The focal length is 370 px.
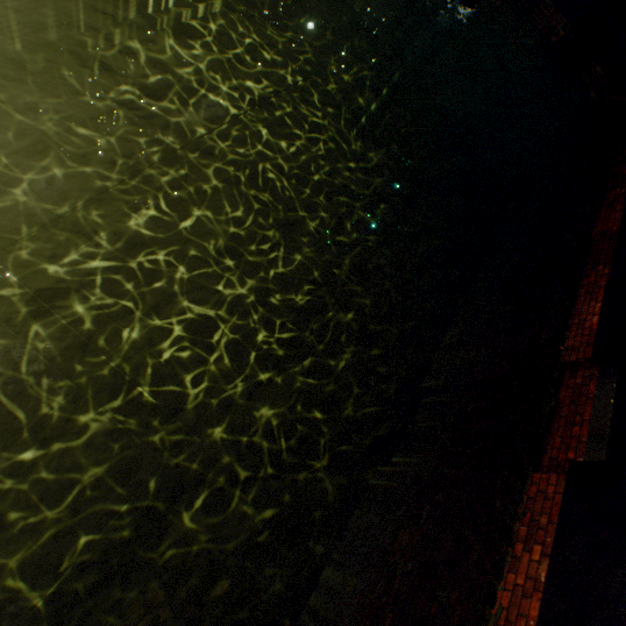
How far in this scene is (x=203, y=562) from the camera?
5.85 meters

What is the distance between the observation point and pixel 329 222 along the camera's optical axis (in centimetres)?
1002

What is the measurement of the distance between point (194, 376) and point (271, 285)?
8.90 feet

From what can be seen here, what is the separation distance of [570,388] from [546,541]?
7.59 ft

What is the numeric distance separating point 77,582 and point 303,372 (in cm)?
487

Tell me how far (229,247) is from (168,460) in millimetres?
4551

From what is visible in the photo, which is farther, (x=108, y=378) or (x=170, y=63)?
(x=170, y=63)

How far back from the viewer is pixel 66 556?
5.36 meters

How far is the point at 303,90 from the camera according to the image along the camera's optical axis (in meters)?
11.0

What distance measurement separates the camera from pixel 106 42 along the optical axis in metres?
7.50

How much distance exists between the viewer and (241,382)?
734cm

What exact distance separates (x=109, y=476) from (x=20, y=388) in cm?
199

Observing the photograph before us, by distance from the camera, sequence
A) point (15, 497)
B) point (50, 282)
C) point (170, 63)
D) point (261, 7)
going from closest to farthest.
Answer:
point (15, 497), point (50, 282), point (170, 63), point (261, 7)

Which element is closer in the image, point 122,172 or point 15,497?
point 15,497

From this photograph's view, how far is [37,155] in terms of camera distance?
6671 mm

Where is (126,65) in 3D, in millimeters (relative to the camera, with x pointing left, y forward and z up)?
(3961, 7832, 5211)

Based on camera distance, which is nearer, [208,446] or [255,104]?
[208,446]

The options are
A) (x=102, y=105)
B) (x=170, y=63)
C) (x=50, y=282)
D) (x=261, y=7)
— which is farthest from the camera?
(x=261, y=7)

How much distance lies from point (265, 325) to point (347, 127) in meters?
7.14

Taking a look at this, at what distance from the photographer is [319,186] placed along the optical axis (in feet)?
33.8

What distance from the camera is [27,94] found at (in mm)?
6613

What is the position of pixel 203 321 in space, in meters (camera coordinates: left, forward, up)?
(2.26, 7.54, -0.19)

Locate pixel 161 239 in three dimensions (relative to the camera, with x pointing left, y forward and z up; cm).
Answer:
(317, 769, 153)
